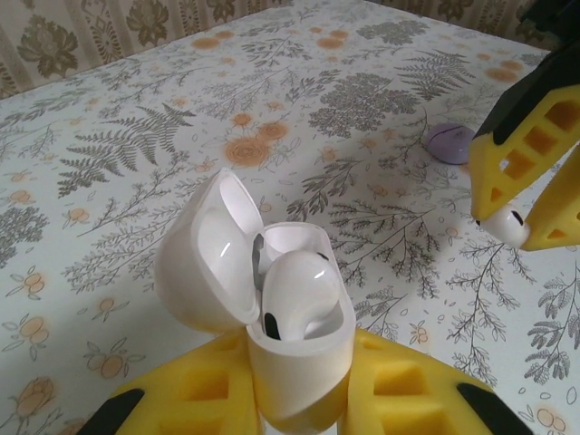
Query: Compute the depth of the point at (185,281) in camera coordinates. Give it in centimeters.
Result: 6 cm
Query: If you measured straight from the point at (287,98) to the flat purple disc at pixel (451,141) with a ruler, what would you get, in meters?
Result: 0.19 m
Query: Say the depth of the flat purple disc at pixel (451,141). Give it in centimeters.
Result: 32 cm
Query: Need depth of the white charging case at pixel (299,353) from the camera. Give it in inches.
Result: 2 in
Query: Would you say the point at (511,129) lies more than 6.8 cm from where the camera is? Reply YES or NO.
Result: YES
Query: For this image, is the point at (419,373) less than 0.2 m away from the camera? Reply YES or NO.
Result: YES
